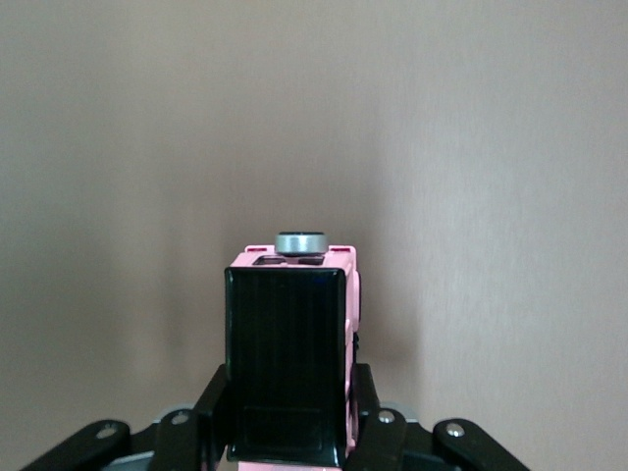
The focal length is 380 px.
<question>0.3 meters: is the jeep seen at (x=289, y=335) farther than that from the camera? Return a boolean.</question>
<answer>false</answer>
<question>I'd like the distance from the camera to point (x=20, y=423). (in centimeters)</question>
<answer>19.2 centimeters</answer>
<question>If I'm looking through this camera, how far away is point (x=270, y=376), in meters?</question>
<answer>0.128 meters</answer>
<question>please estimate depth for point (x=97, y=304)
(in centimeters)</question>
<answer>18.5 centimeters</answer>
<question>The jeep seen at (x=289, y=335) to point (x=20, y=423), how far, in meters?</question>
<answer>0.168 meters</answer>
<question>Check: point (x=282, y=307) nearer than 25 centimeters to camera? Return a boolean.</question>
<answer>true</answer>
